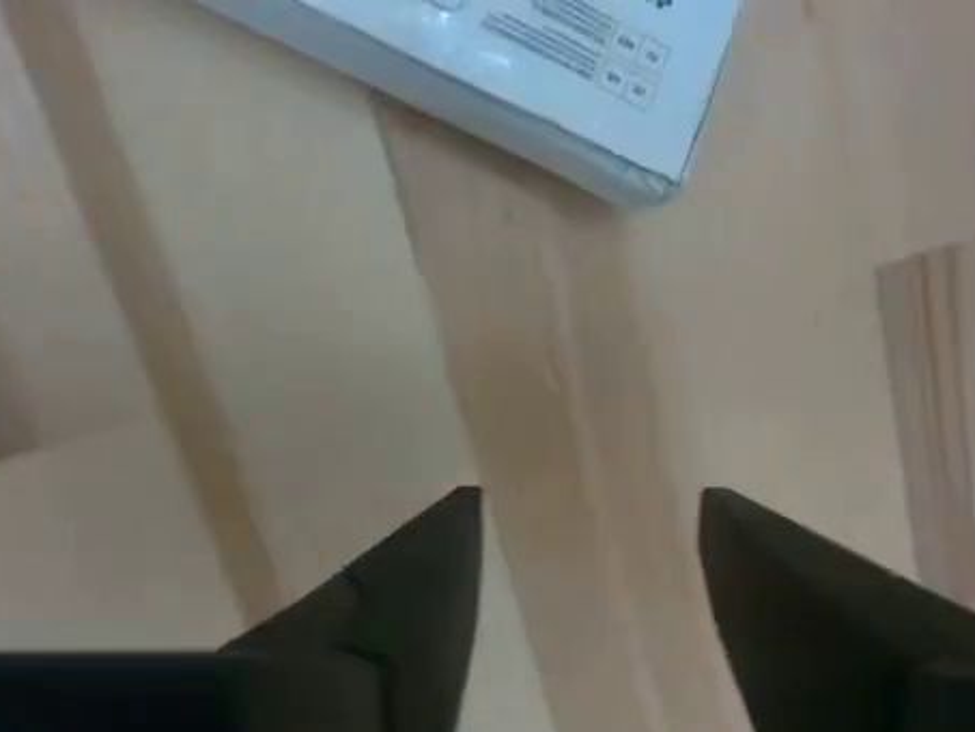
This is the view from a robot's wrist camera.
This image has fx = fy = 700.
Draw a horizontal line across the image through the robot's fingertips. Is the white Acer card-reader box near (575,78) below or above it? above
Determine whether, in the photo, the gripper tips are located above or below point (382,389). below
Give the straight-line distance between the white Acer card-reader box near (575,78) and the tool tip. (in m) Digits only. 0.071
